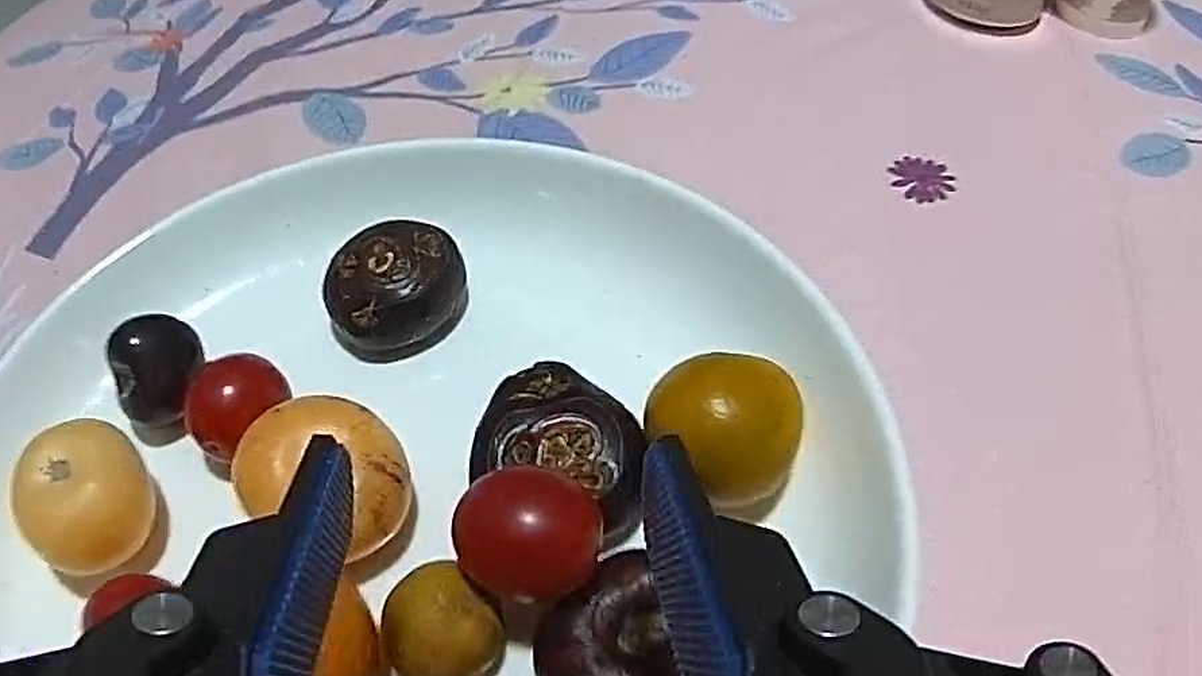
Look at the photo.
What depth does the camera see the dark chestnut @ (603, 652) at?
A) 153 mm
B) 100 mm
A
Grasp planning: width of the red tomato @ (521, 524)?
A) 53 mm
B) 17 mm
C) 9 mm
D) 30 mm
D
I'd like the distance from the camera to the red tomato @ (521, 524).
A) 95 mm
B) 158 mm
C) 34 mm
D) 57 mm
B
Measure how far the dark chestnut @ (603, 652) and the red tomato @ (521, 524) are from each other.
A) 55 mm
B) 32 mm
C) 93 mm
B
